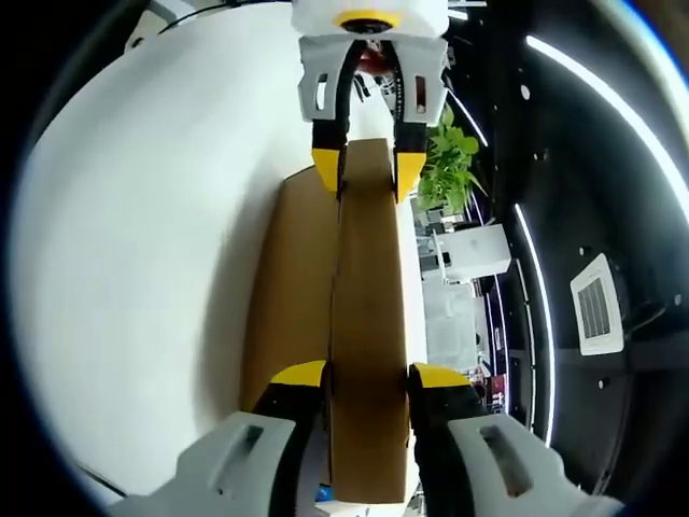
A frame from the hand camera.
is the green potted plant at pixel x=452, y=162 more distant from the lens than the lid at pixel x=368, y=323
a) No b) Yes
b) Yes
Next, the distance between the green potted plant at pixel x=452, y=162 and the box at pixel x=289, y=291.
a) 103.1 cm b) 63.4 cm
b) 63.4 cm
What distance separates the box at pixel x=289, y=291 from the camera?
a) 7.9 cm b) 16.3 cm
b) 16.3 cm
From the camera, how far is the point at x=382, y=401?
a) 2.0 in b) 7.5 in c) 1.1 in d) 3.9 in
d) 3.9 in
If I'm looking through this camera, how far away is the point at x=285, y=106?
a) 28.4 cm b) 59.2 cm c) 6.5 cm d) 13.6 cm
a) 28.4 cm
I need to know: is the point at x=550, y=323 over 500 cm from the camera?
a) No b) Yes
a) No
